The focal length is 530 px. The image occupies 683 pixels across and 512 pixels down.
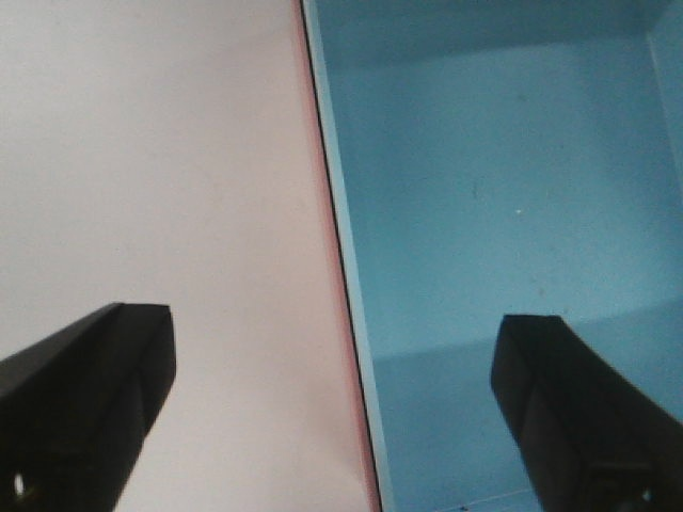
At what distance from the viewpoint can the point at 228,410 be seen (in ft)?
0.989

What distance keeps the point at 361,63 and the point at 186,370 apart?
0.683 feet

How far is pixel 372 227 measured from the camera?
0.309 metres

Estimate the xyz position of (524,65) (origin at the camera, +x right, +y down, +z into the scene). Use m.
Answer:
(0.122, -0.105, 0.330)

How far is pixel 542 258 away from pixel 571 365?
239mm

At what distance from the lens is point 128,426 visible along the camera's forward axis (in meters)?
0.093

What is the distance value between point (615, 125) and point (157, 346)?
0.330m

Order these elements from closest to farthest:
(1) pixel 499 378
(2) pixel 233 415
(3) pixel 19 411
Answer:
(3) pixel 19 411, (1) pixel 499 378, (2) pixel 233 415

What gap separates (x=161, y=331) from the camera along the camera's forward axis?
10.8 centimetres

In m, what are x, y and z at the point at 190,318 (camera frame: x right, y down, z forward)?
(-0.079, 0.049, 0.303)

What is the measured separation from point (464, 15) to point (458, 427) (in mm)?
248

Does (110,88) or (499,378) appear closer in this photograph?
(499,378)

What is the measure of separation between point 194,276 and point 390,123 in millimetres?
146

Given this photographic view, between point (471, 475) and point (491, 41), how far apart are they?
0.847 ft

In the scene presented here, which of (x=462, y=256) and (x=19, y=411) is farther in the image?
(x=462, y=256)

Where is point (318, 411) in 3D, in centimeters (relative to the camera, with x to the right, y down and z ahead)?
(-0.6, 10.3, 30.6)

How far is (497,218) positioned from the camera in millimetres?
318

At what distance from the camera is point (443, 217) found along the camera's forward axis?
1.031 feet

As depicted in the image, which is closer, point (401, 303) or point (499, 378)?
point (499, 378)

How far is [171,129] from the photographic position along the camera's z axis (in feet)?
1.018

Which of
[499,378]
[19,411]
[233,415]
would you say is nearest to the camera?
[19,411]

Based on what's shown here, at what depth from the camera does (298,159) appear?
320 millimetres

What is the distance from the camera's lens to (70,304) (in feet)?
0.959
